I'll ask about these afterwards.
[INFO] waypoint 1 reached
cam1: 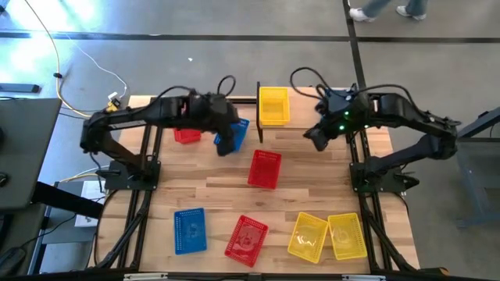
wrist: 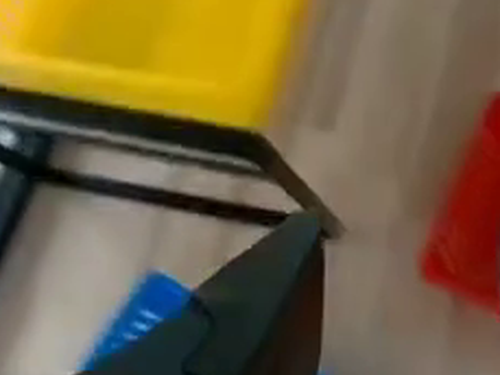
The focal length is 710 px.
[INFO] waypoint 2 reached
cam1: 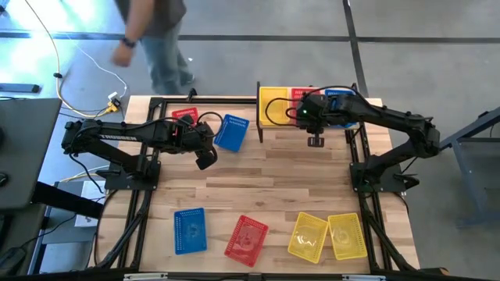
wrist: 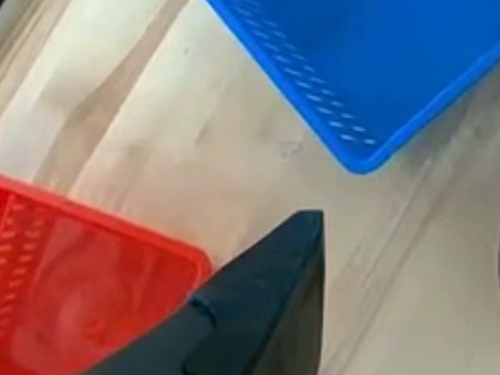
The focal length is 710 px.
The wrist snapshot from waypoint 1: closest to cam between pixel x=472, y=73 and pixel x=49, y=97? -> pixel x=49, y=97
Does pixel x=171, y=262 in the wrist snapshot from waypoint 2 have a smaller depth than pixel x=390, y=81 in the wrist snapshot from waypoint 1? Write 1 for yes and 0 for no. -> 1
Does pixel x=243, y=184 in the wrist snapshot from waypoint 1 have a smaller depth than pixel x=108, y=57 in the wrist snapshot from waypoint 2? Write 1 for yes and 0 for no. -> 0
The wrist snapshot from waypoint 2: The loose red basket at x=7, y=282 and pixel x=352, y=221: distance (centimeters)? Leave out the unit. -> 17.4
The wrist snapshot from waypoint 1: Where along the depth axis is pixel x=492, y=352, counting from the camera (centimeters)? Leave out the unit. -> 37.9
